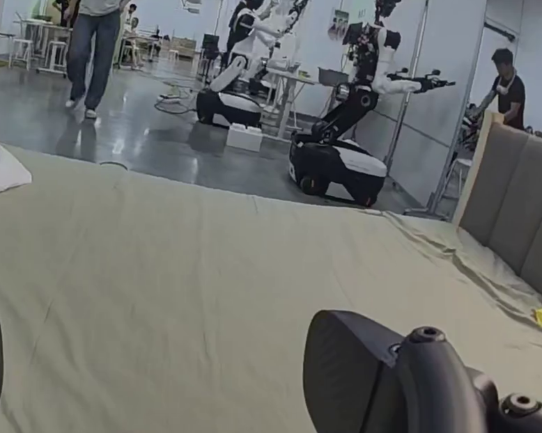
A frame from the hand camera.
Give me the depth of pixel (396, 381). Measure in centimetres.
8.0 cm or so.

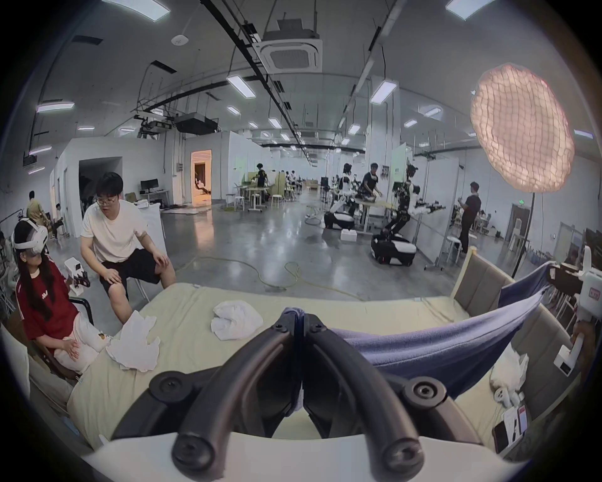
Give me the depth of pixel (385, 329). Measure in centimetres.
75.3 cm or so.

